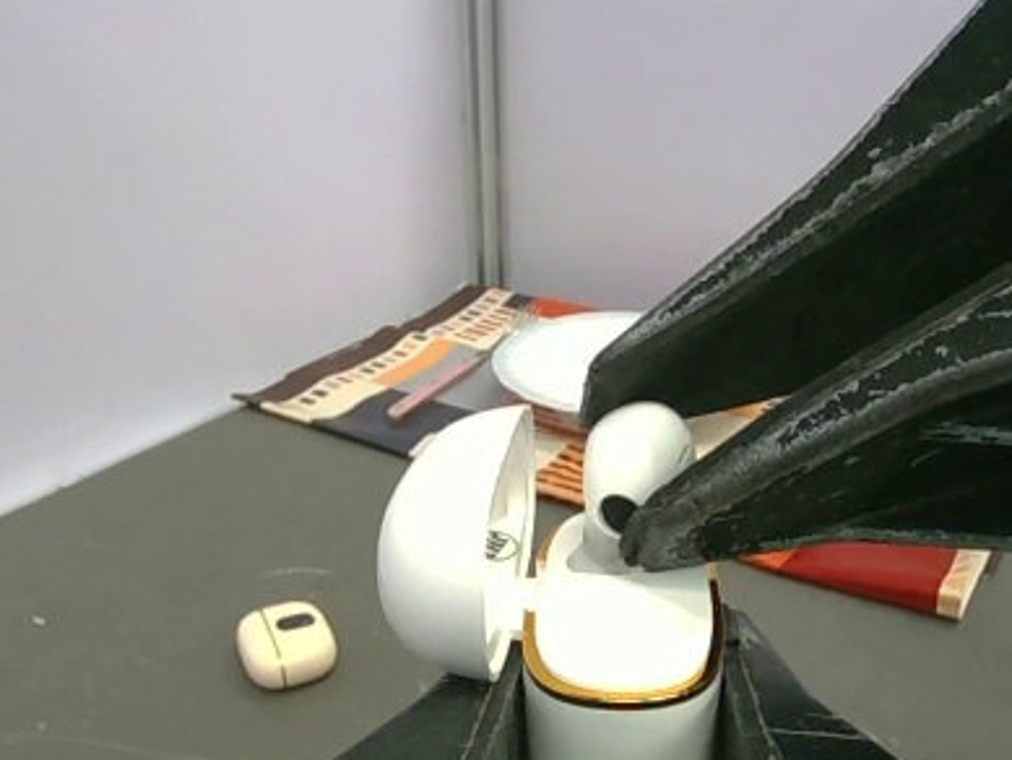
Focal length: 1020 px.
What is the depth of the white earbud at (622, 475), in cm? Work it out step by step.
Physical size ≈ 2.0 cm
Edge pixels: (584, 535), (667, 406)
Size in pixels = √((667 - 584)² + (535 - 406)²) = 153 px
Distance = focal length × physical size / size in pixels = 1020 × 2.0 / 153 = 13.3 cm
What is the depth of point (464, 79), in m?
0.949
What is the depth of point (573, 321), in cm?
84.6
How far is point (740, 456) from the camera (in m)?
0.119
